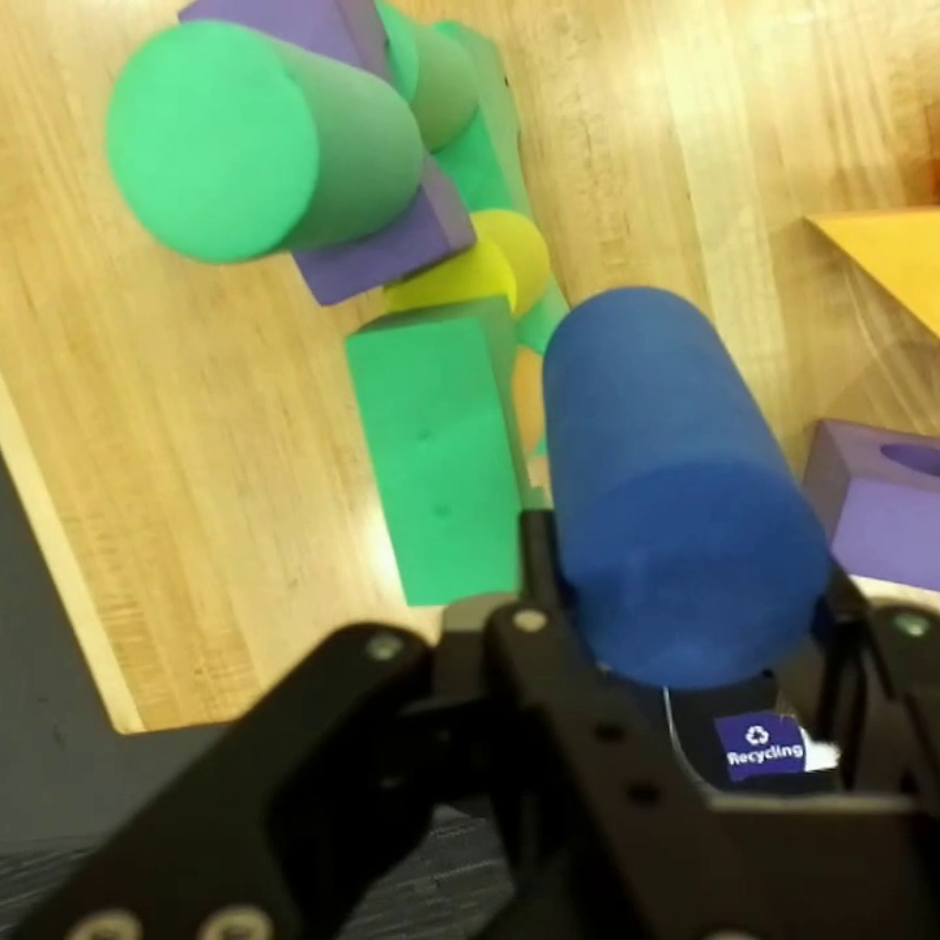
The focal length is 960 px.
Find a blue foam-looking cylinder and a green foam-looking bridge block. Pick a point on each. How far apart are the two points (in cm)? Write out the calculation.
Blue foam-looking cylinder: pixel (680, 496), depth ≈ 13.9 cm
Green foam-looking bridge block: pixel (438, 457), depth ≈ 24.2 cm
Difference across the image ≈ 4.2 cm
Depth difference = 24.2 − 13.9 = 10.3 cm
Straight-line distance = √(difference across the image² + depth difference²) = √(4.2² + 10.3²) = 11.1 cm
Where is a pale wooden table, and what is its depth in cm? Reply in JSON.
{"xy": [176, 496], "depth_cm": 48.5}
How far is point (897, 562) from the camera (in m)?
0.339
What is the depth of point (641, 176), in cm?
39.0
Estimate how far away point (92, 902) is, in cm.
7.9
